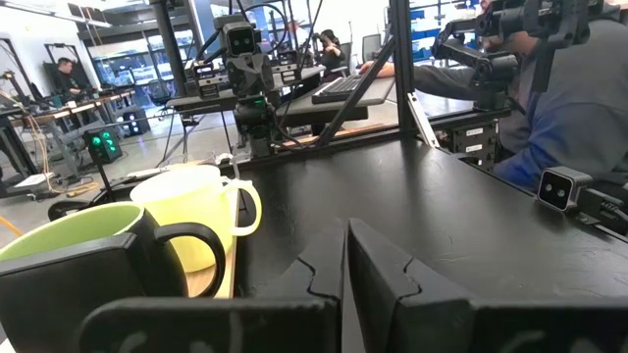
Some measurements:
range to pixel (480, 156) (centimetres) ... 83.7
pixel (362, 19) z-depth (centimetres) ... 396.8
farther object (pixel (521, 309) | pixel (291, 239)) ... pixel (291, 239)
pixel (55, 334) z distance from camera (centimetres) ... 17.6
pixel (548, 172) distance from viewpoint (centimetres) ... 38.8
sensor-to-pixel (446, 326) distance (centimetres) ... 4.2
